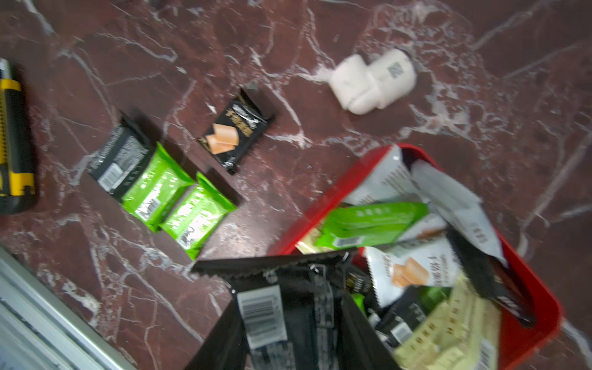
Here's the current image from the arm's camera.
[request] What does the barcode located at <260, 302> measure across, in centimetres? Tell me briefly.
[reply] About 1.5 cm across.
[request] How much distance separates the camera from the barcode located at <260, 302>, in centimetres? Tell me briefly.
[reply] Somewhere near 7.5 cm.
